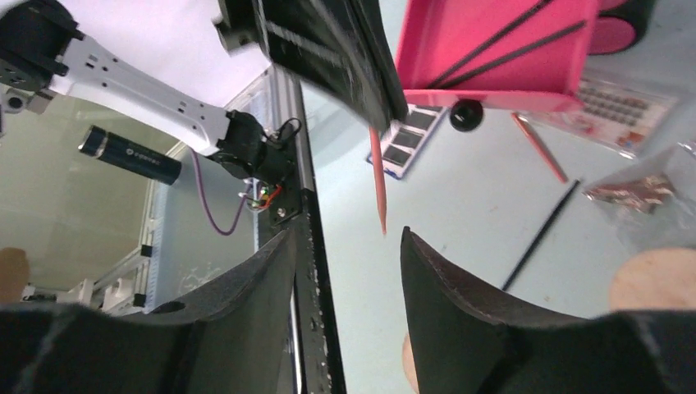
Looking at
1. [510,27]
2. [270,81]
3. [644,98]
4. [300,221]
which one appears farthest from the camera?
[270,81]

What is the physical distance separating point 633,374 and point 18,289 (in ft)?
4.162

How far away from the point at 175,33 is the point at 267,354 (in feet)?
2.556

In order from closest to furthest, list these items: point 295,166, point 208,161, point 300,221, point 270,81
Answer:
point 300,221 < point 295,166 < point 270,81 < point 208,161

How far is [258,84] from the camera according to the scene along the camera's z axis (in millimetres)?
808

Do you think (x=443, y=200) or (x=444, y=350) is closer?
(x=444, y=350)

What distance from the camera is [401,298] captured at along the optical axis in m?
0.417

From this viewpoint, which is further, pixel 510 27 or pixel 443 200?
pixel 443 200

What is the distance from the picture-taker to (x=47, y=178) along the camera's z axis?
3.823ft

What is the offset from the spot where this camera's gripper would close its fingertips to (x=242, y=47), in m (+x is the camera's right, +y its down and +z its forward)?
(-0.056, -0.096, 0.037)

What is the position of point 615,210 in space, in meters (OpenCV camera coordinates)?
(0.240, 0.012, 0.318)

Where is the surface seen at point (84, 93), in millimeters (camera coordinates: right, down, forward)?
(-313, -121, 410)

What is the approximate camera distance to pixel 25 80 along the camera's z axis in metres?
0.365

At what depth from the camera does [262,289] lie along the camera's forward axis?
9.0 centimetres

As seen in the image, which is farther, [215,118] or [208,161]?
[208,161]

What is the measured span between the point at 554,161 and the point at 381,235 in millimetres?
218

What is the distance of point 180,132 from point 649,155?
0.531 meters

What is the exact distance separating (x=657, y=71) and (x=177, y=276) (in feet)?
2.704

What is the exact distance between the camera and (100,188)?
50.61 inches

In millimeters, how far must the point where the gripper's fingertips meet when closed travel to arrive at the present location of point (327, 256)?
371

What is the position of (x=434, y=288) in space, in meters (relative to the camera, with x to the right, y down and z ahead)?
(0.021, 0.023, 0.090)

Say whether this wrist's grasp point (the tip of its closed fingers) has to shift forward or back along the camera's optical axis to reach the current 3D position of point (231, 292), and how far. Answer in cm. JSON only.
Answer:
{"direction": "back", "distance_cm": 6.7}

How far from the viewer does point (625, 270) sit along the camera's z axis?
28.9 centimetres

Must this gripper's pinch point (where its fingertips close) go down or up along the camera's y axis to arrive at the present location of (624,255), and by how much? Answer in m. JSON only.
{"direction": "down", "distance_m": 0.034}

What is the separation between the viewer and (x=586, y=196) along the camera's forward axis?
0.336 m

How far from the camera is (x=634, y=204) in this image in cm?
31.0

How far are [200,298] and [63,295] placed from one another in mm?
1241
